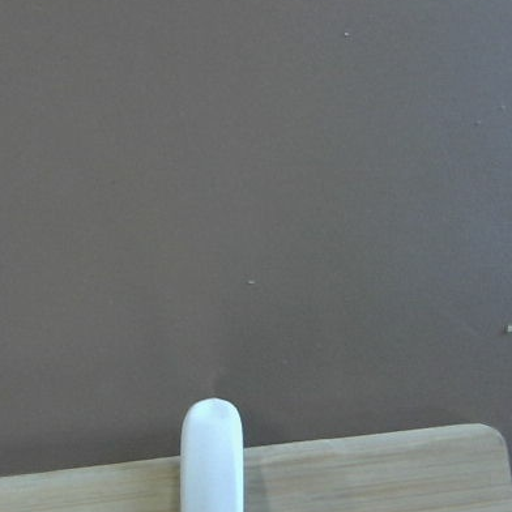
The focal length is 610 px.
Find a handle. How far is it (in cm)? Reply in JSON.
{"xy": [212, 432], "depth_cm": 16.6}
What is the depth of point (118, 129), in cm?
20.3
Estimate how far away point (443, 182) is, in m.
0.205
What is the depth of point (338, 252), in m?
0.200
